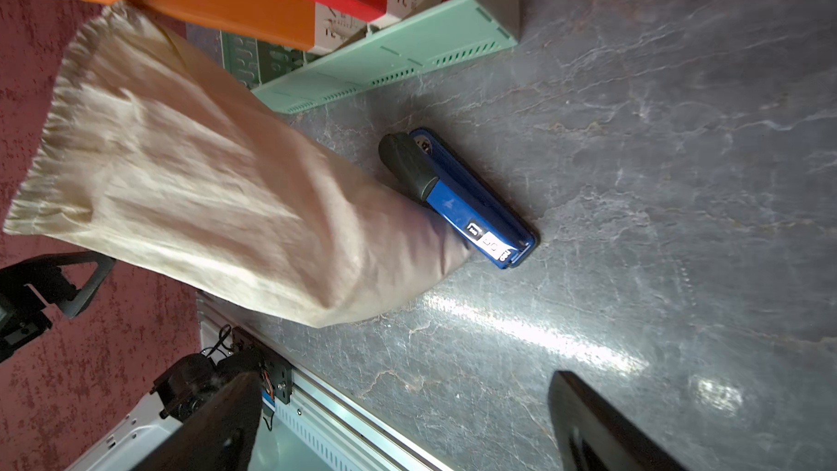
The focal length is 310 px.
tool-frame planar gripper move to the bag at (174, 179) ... 14.7 centimetres left, 1.8 centimetres up
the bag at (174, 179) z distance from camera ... 19.9 centimetres
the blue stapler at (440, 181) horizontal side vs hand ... Right
